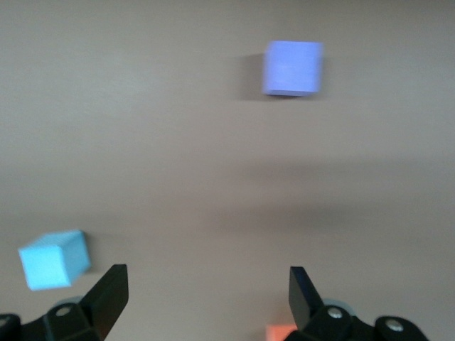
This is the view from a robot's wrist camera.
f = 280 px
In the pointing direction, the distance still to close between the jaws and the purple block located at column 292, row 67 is 0.205 meters.
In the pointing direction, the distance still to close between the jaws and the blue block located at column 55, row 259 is 0.217 meters.
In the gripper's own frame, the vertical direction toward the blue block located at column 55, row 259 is down.
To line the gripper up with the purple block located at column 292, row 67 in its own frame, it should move 0.093 meters to the right and 0.169 meters up.
